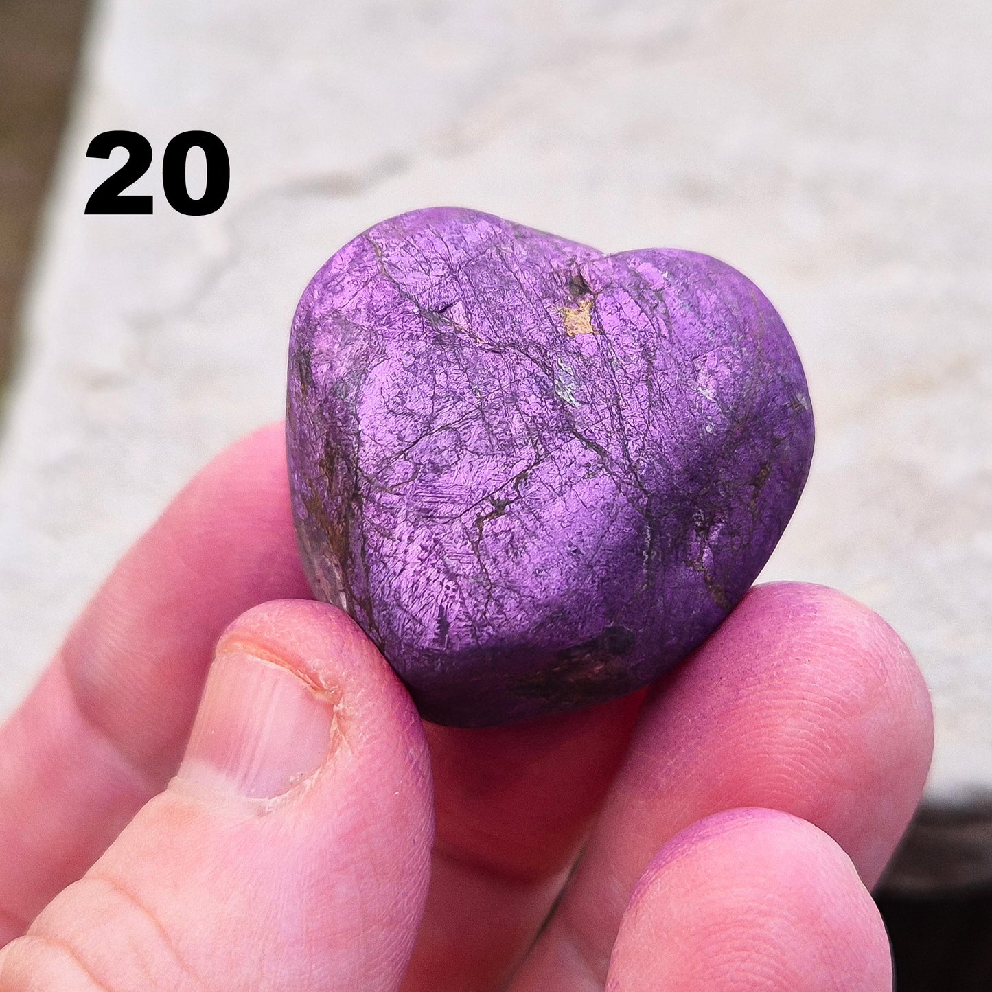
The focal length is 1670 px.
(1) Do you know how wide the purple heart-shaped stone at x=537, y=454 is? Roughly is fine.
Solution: 4 cm
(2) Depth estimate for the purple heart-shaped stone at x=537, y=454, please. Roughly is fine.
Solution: 13 cm or so.
